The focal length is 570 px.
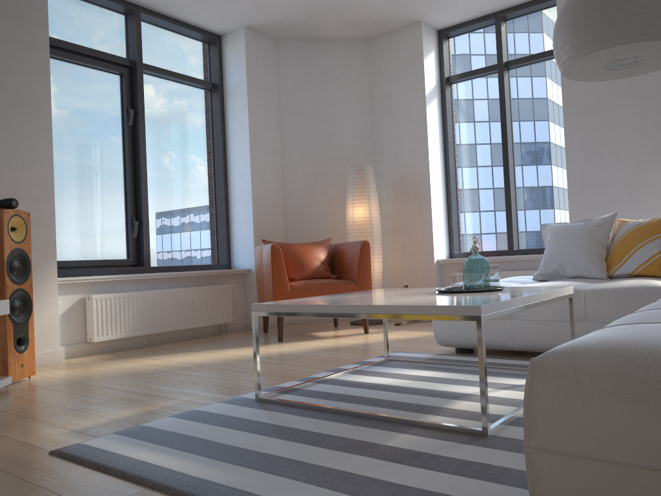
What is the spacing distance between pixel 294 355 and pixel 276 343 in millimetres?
652

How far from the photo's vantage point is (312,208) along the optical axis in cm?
601

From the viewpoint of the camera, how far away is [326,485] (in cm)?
154

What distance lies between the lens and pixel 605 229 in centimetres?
372

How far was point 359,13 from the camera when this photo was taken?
5.50 metres

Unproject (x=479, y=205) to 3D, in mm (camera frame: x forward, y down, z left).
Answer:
(5879, -434, -1528)

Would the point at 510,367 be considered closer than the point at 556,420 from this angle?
No

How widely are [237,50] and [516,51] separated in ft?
9.06

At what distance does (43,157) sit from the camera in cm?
404

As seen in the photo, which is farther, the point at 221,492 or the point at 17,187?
the point at 17,187

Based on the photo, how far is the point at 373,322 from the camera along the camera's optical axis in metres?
5.54

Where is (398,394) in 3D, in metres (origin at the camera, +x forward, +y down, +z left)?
(2.54, 0.65, -0.30)

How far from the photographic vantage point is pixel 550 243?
153 inches

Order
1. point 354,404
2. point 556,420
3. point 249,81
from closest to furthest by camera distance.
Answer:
point 556,420 < point 354,404 < point 249,81

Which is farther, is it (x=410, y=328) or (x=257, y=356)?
(x=410, y=328)

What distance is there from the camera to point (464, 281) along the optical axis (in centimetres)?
265

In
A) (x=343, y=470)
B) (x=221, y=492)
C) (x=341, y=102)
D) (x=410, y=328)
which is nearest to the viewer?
(x=221, y=492)

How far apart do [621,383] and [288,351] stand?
3194mm

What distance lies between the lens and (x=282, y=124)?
6.00 m

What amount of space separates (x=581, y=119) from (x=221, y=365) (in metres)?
3.55

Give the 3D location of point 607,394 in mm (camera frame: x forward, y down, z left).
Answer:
(1029, 264, -498)

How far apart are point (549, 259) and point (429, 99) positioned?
2.55 m

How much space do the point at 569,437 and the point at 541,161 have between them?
4842 mm
